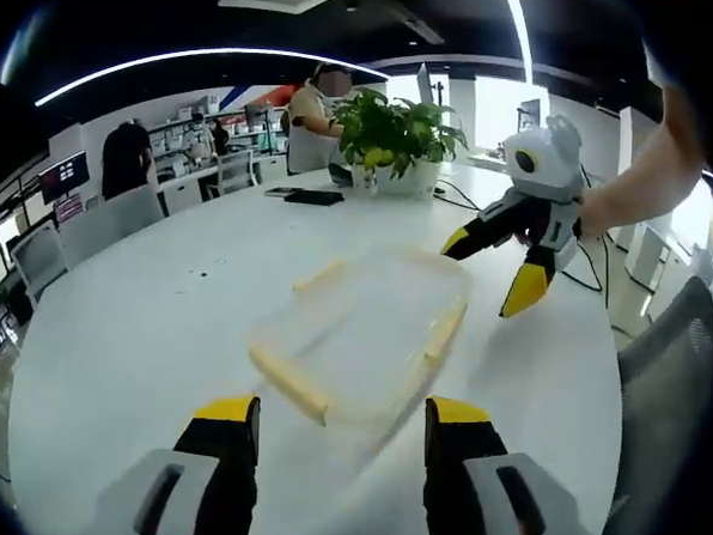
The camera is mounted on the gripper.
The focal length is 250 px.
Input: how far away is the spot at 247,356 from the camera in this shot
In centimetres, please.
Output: 21.6
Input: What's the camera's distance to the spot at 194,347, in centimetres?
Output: 21.9
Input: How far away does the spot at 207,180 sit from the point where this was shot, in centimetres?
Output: 256.3
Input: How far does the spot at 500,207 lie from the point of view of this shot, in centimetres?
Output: 23.5
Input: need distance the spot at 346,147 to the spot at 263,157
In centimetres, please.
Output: 281.6
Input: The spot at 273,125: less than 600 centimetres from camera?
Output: yes
